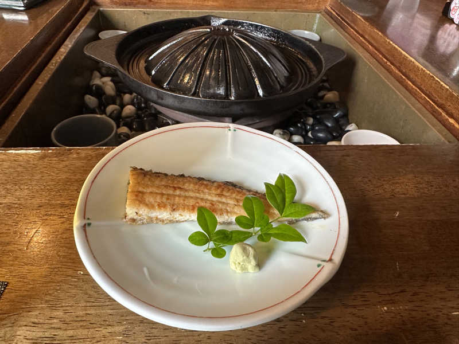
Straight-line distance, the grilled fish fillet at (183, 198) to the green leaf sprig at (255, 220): 6.5 cm.
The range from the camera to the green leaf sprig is 33.0 cm.
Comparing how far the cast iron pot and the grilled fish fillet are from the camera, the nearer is the grilled fish fillet.
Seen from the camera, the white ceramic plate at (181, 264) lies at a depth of 31.6 cm.
